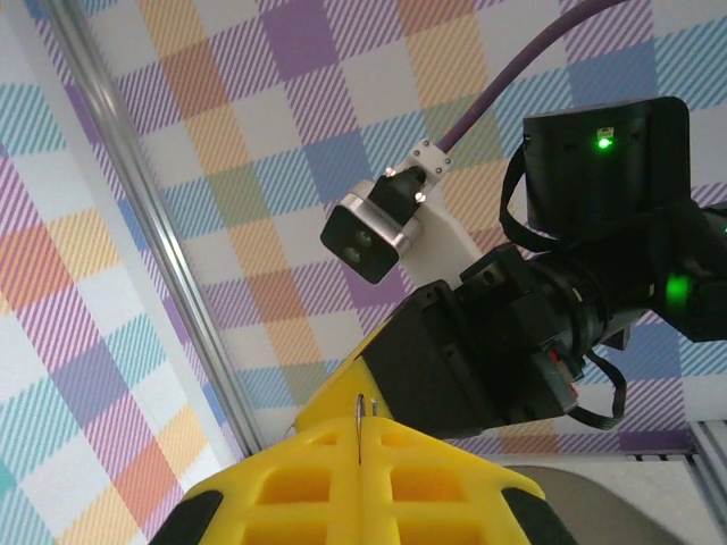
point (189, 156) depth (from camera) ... 0.694 m.
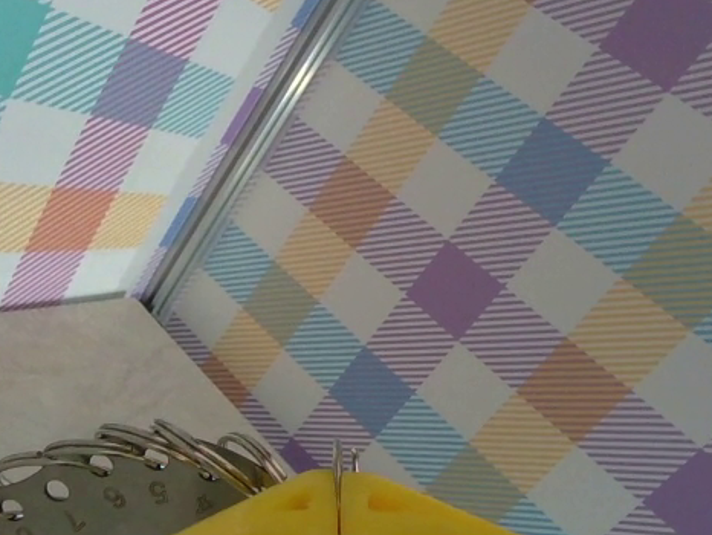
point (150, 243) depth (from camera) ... 0.824 m.
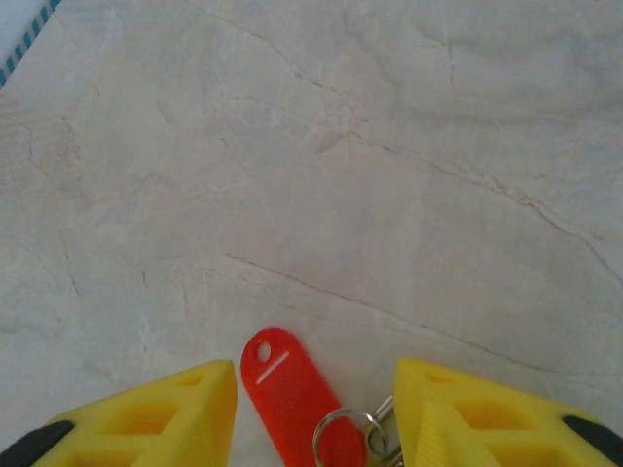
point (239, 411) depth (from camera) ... 0.116 m.
